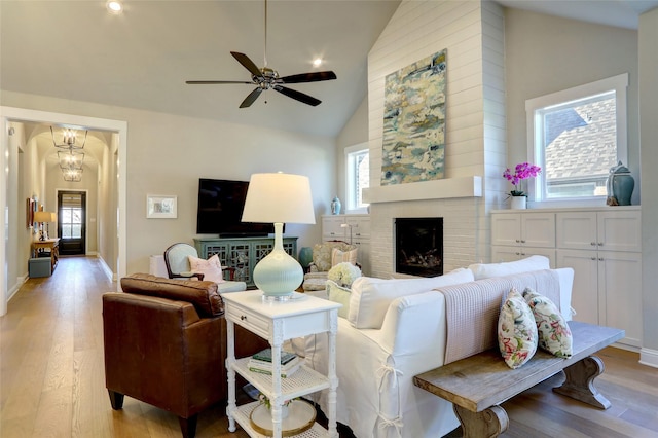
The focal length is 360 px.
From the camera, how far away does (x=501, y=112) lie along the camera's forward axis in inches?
183

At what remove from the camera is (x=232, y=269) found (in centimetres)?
527

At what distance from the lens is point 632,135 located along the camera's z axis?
3621 mm

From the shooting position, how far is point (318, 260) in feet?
20.2

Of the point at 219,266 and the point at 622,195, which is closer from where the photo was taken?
the point at 622,195

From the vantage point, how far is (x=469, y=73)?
4.57 m

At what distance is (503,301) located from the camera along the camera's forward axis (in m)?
2.26

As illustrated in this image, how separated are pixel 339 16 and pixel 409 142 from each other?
2066mm

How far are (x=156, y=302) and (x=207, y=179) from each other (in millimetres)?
4269

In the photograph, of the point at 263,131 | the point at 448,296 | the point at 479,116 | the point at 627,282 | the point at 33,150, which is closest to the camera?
the point at 448,296

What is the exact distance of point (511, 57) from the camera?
182 inches

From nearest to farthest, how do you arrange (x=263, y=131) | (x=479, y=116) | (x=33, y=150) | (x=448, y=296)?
(x=448, y=296)
(x=479, y=116)
(x=263, y=131)
(x=33, y=150)

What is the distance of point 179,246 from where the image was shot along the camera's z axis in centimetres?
498

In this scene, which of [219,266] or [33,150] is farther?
[33,150]

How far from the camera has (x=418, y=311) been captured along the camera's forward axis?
6.10ft

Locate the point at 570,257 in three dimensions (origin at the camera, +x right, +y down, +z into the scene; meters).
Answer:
(2.51, 0.40, 3.73)

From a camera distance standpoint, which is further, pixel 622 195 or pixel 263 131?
pixel 263 131

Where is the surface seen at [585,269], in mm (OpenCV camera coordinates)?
(2595, 515, 3619)

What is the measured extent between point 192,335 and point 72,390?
1.42 meters

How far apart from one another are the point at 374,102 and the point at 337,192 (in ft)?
7.65

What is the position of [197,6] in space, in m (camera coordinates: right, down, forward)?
(-1.64, -2.66, 4.48)

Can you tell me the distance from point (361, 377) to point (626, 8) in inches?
152

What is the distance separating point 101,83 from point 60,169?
10.6 meters
